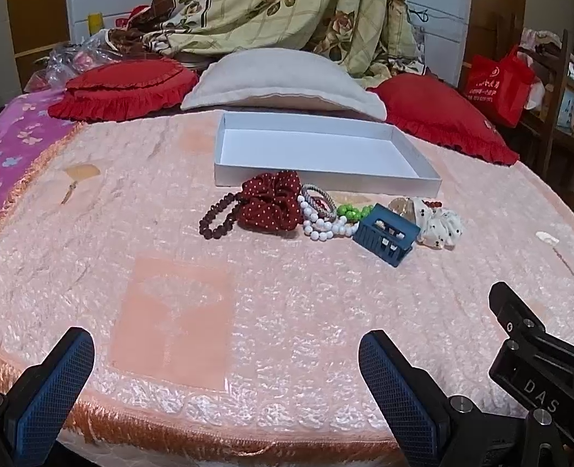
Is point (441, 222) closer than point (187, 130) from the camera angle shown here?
Yes

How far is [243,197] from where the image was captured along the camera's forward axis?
1.253 feet

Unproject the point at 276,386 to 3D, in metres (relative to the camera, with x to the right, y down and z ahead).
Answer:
(-0.005, 0.114, 0.231)

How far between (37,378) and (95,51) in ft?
3.993

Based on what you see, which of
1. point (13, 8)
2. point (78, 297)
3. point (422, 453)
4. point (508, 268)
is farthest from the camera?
point (13, 8)

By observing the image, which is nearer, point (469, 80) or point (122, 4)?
point (122, 4)

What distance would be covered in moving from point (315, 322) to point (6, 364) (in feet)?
0.902

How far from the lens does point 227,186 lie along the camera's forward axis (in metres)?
0.435

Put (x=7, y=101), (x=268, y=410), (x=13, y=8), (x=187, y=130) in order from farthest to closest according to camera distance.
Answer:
1. (x=7, y=101)
2. (x=13, y=8)
3. (x=187, y=130)
4. (x=268, y=410)

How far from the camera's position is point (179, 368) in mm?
230

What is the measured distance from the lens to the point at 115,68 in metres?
0.643

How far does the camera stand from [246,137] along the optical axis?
561 millimetres

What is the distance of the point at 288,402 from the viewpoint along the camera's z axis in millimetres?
223

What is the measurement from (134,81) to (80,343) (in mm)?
676

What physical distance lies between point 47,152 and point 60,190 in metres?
0.177

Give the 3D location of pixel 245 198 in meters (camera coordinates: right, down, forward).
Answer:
(-0.048, -0.040, 0.381)

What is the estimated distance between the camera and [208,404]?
212 millimetres

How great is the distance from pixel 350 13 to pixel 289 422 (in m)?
1.238

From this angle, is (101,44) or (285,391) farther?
(101,44)

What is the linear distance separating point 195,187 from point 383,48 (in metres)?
1.097

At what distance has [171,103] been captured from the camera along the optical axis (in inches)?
24.32

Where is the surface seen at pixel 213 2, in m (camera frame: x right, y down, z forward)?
(-0.226, -0.839, 0.982)

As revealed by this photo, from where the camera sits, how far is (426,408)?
0.071 m
